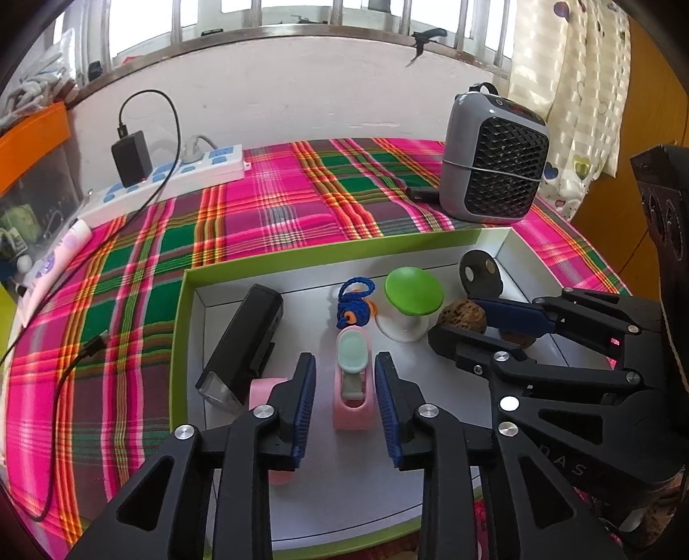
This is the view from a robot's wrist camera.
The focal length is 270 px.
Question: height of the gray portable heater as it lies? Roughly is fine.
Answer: I'd say 5 in.

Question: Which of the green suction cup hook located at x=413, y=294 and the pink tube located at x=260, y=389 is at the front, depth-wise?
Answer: That would be the pink tube.

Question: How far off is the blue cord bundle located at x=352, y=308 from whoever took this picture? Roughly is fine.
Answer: Maybe 6 in.

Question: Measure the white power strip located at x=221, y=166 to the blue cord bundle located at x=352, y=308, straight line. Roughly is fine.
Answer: Roughly 10 in in a straight line.

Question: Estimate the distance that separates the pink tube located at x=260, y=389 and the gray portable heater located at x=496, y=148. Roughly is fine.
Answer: Looks like 10 in.

